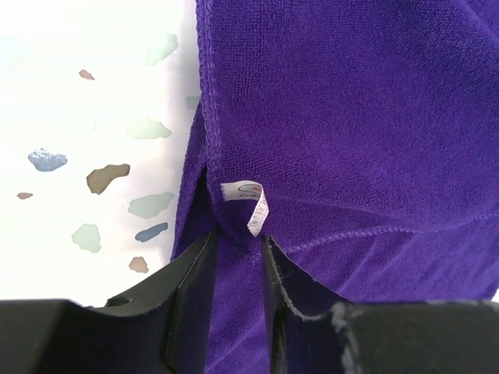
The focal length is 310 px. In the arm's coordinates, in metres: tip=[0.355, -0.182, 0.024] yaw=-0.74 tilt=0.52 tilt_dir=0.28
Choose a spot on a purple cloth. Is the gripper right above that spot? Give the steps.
Purple cloth: pixel (355, 107)
Going straight down, the gripper lands at: (235, 234)
Error right in the picture ≈ 0.064 m
Error up in the picture ≈ 0.059 m
Picture right, in the arm's axes = (cos(yaw), sin(yaw)) = (cos(-0.74), sin(-0.74)) = (0.738, -0.674)
Picture up, in the arm's axes = (-sin(yaw), cos(yaw)) = (0.674, 0.738)
Move = error right × picture right + error up × picture up = 0.064 × (0.738, -0.674) + 0.059 × (0.674, 0.738) = (0.087, 0.000) m
Target = tip + move = (0.355, -0.182) + (0.087, 0.000) = (0.442, -0.182) m
Distance to move = √(0.087² + 0.000²) = 0.087 m
Lined up (within 0.02 m)? 0.087 ≥ 0.02, so no
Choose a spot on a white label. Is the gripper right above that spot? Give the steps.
White label: pixel (243, 190)
Going straight down, the gripper lands at: (235, 234)
Error right in the picture ≈ 0.003 m
Error up in the picture ≈ 0.025 m
Picture right, in the arm's axes = (cos(yaw), sin(yaw)) = (cos(-0.74), sin(-0.74)) = (0.738, -0.674)
Picture up, in the arm's axes = (-sin(yaw), cos(yaw)) = (0.674, 0.738)
Move = error right × picture right + error up × picture up = 0.003 × (0.738, -0.674) + 0.025 × (0.674, 0.738) = (0.019, 0.016) m
Target = tip + move = (0.355, -0.182) + (0.019, 0.016) = (0.374, -0.166) m
Distance to move = √(0.019² + 0.016²) = 0.025 m
Lined up (within 0.02 m)? 0.025 ≥ 0.02, so no
